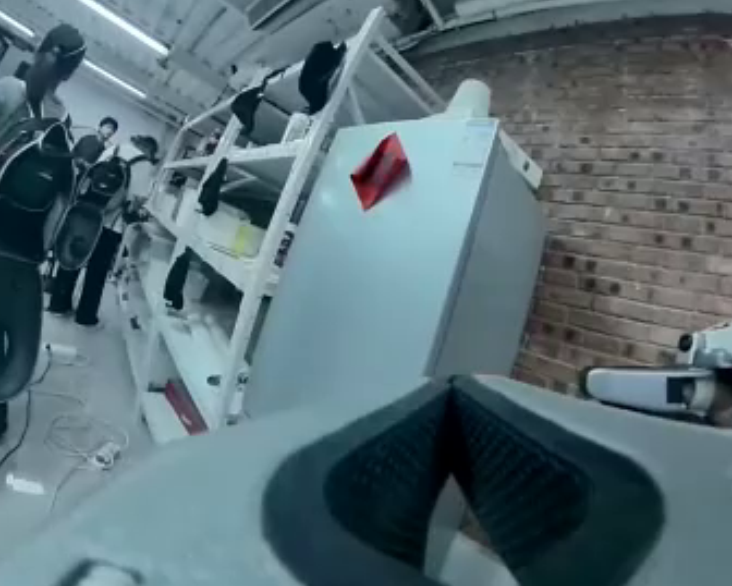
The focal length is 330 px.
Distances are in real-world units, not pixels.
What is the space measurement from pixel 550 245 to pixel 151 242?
7.410 feet

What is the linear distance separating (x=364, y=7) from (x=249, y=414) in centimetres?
202.2

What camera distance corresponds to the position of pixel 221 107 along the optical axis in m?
2.08

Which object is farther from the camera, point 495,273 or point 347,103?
point 347,103

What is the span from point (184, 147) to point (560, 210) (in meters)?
4.13

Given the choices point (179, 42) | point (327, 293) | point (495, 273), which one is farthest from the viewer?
point (179, 42)

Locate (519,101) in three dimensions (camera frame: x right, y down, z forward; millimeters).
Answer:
(636, -818, 1134)

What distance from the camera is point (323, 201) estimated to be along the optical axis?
0.85 meters

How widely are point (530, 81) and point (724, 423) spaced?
1467mm

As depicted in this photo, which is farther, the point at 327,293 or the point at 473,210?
the point at 327,293

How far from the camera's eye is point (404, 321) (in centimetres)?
61.0

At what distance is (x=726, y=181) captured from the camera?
567 mm

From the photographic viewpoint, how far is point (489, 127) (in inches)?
21.46

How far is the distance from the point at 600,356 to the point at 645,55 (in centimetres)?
117.4

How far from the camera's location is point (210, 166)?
164.6cm

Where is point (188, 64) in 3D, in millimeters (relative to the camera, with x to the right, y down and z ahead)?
(-2329, -2605, 3321)

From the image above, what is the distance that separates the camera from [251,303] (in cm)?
92.8

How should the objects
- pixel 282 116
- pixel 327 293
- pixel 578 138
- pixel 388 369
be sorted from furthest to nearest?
pixel 282 116 → pixel 578 138 → pixel 327 293 → pixel 388 369

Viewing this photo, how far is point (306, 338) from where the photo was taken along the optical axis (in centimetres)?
79.0

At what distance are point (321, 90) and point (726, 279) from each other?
52.26 inches

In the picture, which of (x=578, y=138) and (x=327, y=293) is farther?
(x=578, y=138)

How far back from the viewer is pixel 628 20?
781 mm

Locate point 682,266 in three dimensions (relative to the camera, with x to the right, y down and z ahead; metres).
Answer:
(0.897, -0.031, 0.670)
